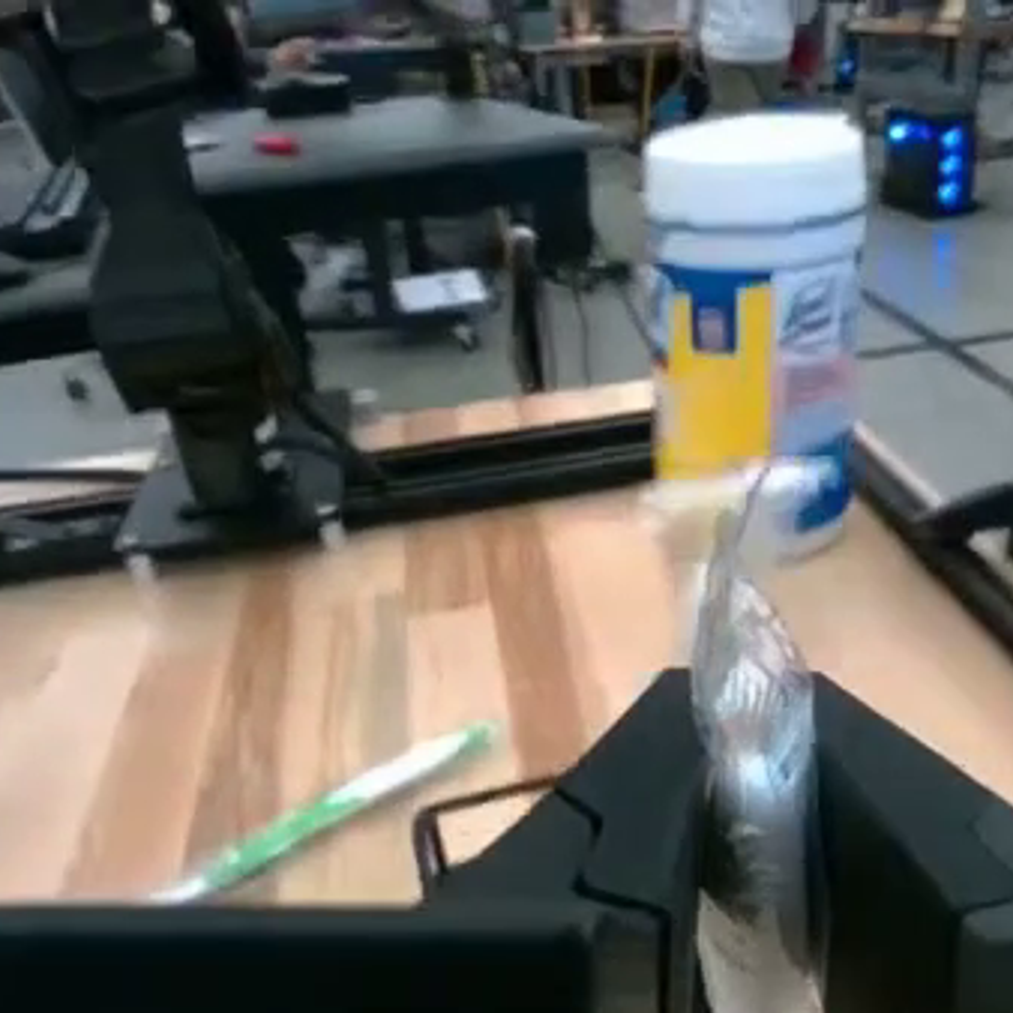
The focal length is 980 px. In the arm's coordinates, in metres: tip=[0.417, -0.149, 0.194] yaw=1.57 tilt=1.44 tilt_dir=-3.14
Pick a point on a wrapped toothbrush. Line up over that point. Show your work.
Wrapped toothbrush: at (744, 702)
Spot straight below the gripper: below the picture
Gap right in the picture ≈ -0.001 m
Gap up in the picture ≈ -0.016 m (measured in the arm's xy plane; from this camera angle, the point appears above the landing spot)
Picture right, in the arm's axes = (cos(yaw), sin(yaw)) = (cos(1.57), sin(1.57)) = (0.001, 1.000)
Picture up, in the arm's axes = (-sin(yaw), cos(yaw)) = (-1.000, 0.001)
Move = gap right · picture right + gap up · picture up = -0.001 · (0.001, 1.000) + (-0.016) · (-1.000, 0.001) = (0.016, -0.001) m
Target = tip + move = (0.417, -0.149) + (0.016, -0.001) = (0.433, -0.150) m
Length of the move = √(0.016² + (-0.001)²) = 0.016 m
Lined up to begin with (within 0.02 m)? 0.016 < 0.02, so yes
